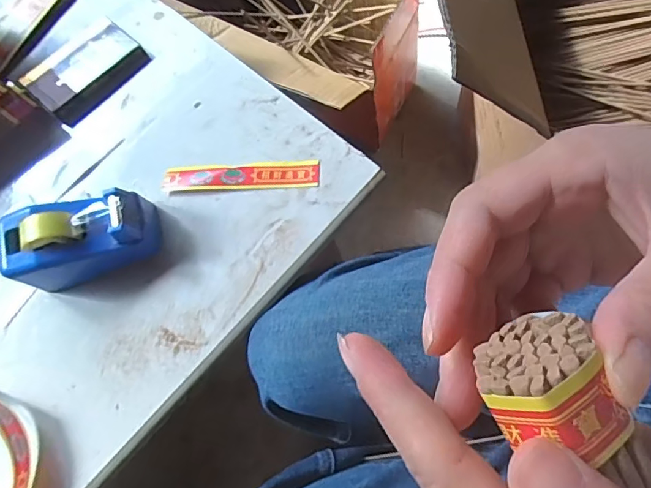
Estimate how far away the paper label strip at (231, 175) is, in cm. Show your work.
Opposite edges: (163, 180), (320, 174)
Actual span ≈ 13.9 cm
Apparent span = √((320 - 163)² + (180 - 174)²) = 157 px
Focal length ≈ 490 px
Distance = focal length · actual span / apparent span = 490 · 13.9 / 157 = 43.4 cm
